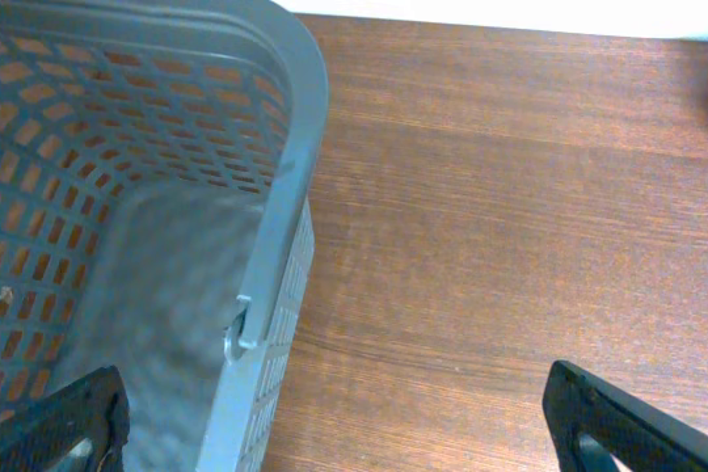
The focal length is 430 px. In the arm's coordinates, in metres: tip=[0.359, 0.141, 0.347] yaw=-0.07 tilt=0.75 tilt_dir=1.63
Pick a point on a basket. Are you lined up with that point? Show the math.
Basket: pixel (122, 117)
Going straight down, the gripper lands at: (376, 366)
Gap right in the picture ≈ -0.205 m
Gap up in the picture ≈ 0.199 m
Picture right, in the arm's axes = (cos(yaw), sin(yaw)) = (cos(-0.07), sin(-0.07)) = (0.998, -0.070)
Picture up, in the arm's axes = (-sin(yaw), cos(yaw)) = (0.070, 0.998)
Move = gap right · picture right + gap up · picture up = -0.205 · (0.998, -0.070) + 0.199 · (0.070, 0.998) = (-0.191, 0.213) m
Goal = tip + move = (0.359, 0.141) + (-0.191, 0.213) = (0.168, 0.354) m
Length of the move = √((-0.191)² + 0.213²) = 0.286 m
Lined up (within 0.02 m)? 0.286 ≥ 0.02, so no
